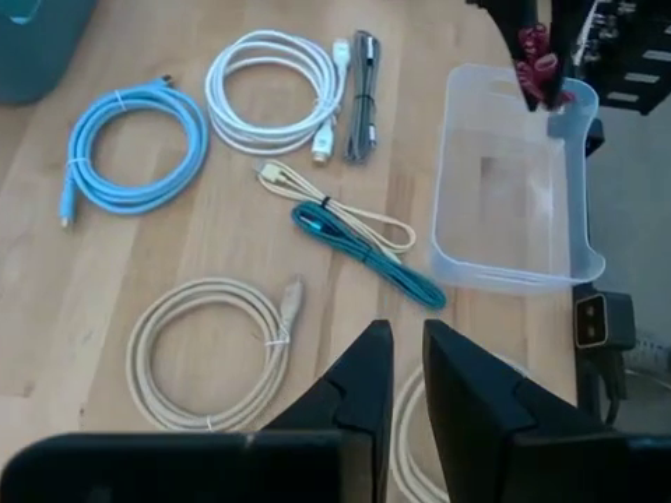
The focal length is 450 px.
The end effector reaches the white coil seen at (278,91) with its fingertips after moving 4.1 in left, 2.2 in up and 16.7 in forward.
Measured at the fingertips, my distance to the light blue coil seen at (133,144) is 17.7 in.
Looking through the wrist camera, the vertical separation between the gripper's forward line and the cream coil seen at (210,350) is 6.2 in down.
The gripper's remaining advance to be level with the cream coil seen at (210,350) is 9.7 in.
